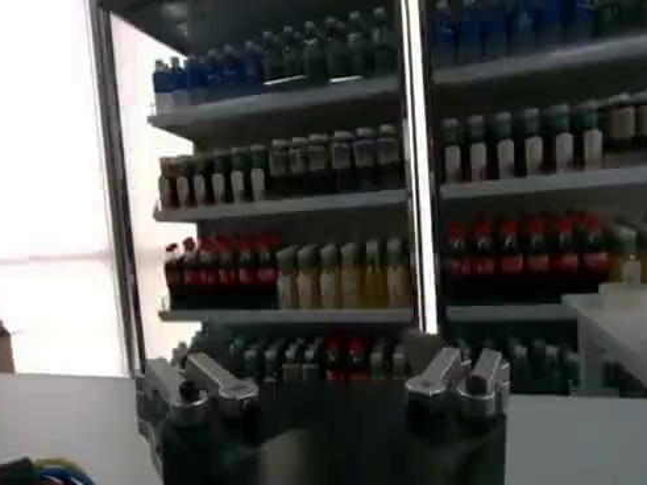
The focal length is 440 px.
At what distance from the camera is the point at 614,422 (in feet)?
1.595

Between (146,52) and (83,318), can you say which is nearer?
(146,52)

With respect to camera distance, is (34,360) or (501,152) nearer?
(501,152)

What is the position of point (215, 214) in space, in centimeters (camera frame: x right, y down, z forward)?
(-37.5, -9.8, 149.9)

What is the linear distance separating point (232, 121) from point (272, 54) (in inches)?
10.87

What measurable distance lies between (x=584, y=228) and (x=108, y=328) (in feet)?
7.710

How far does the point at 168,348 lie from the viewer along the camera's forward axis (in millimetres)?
2307

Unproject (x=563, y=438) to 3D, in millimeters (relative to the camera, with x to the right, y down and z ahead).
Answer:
(254, 207, 464)

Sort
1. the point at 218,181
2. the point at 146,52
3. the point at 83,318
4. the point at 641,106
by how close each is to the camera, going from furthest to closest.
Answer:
1. the point at 83,318
2. the point at 146,52
3. the point at 218,181
4. the point at 641,106

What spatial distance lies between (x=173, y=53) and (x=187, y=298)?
129.3 cm

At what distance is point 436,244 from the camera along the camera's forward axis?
3.959 ft

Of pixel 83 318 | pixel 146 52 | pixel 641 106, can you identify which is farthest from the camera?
pixel 83 318

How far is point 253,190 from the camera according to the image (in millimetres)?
1479

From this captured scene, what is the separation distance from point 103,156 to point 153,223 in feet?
1.550

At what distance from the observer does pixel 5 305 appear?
2622mm

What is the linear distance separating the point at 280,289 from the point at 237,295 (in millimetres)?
177

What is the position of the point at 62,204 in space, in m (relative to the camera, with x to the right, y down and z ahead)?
(-1.507, -0.217, 2.450)

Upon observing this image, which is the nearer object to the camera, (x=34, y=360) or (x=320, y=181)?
(x=320, y=181)

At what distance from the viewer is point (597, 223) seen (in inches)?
48.68

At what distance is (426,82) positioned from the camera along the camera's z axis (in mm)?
1212

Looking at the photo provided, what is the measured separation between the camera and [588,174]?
3.924ft

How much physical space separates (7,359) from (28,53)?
5.756 feet

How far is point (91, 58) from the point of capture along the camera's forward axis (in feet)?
7.593
